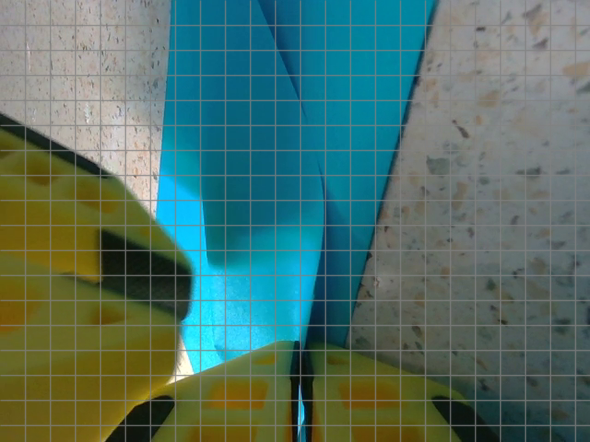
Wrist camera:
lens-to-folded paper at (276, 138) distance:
9 centimetres.
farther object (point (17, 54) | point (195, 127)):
Point (17, 54).
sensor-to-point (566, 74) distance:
5 centimetres.
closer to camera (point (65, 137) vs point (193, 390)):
Point (193, 390).
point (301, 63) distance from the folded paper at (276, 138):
2 centimetres.
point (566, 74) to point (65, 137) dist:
25 centimetres.
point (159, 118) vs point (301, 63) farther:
Point (159, 118).
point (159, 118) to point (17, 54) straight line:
24 centimetres.
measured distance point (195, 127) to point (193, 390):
8 centimetres.
